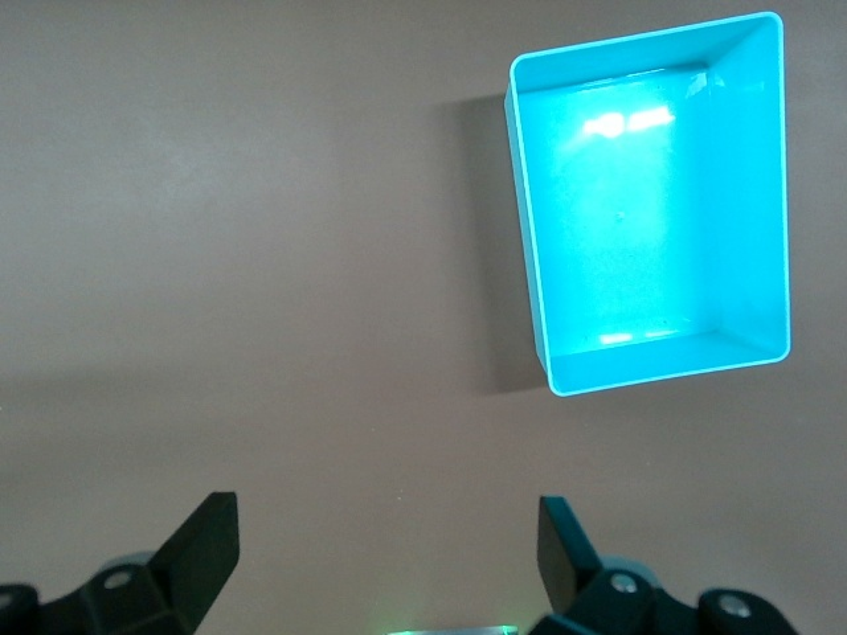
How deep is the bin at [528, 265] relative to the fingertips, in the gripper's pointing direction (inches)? ~15.8 in.
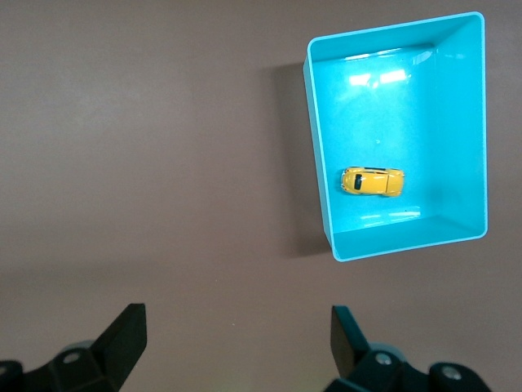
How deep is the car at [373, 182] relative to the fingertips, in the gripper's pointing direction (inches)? ~14.8 in.
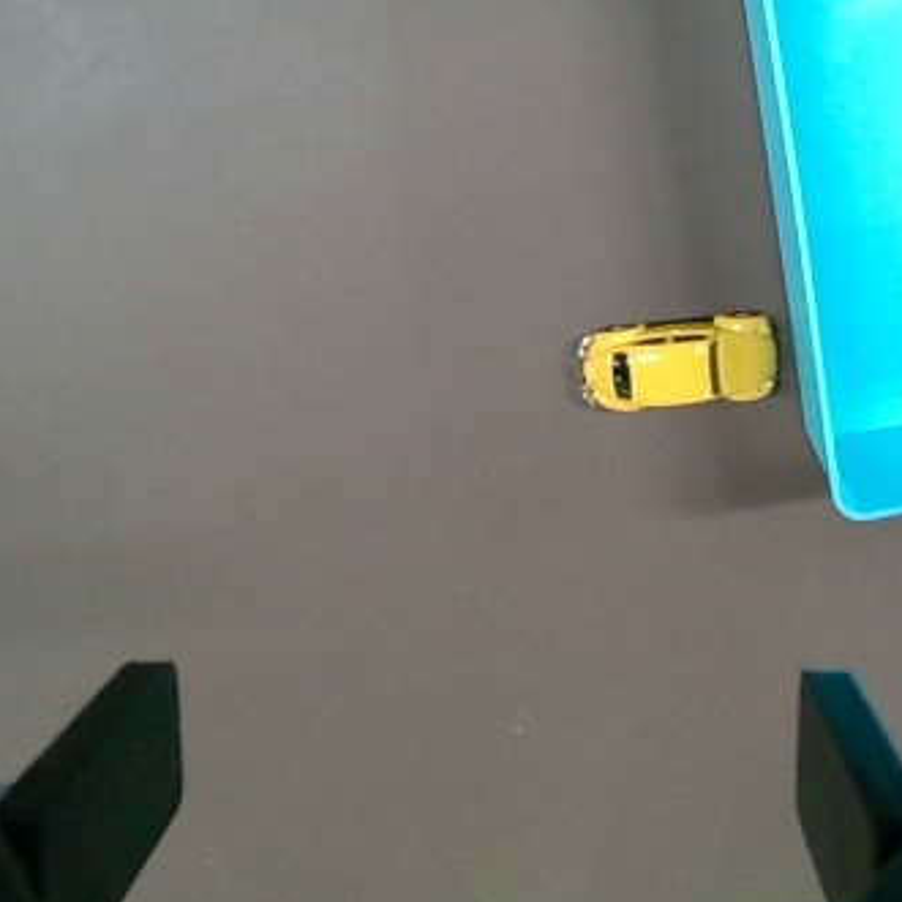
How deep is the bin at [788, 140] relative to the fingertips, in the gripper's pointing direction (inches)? ~13.7 in.
